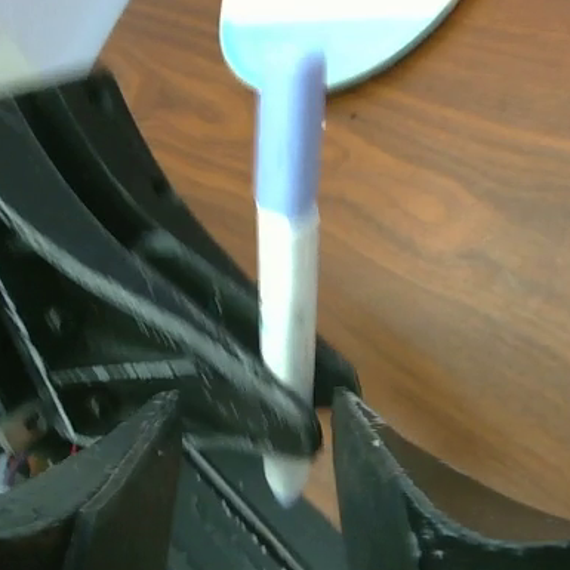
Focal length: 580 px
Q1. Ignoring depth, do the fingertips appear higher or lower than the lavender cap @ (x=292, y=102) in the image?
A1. lower

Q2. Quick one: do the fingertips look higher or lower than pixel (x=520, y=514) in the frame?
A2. higher

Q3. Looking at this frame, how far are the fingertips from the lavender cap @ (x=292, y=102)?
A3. approximately 75 mm

